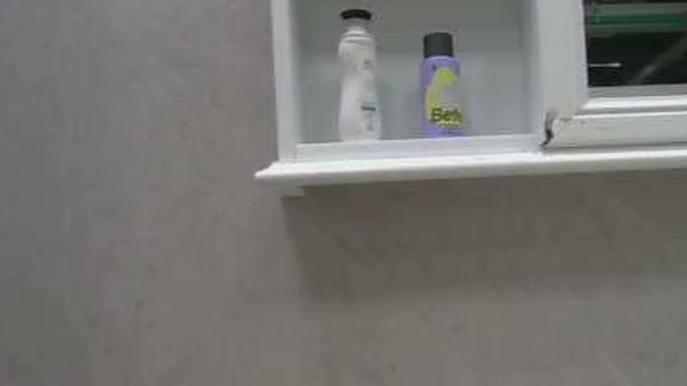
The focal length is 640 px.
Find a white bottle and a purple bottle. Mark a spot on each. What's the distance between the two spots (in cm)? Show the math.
White bottle: pixel (357, 74), depth ≈ 22.6 cm
Purple bottle: pixel (438, 87), depth ≈ 22.8 cm
Offset across the image ≈ 2.9 cm
Depth offset = 22.8 − 22.6 = 0.2 cm
Straight-line distance = √(offset across the image² + depth offset²) = √(2.9² + 0.2²) = 2.9 cm
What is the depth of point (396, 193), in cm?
24.4
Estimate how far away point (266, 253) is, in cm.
24.5
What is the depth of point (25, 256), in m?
0.24
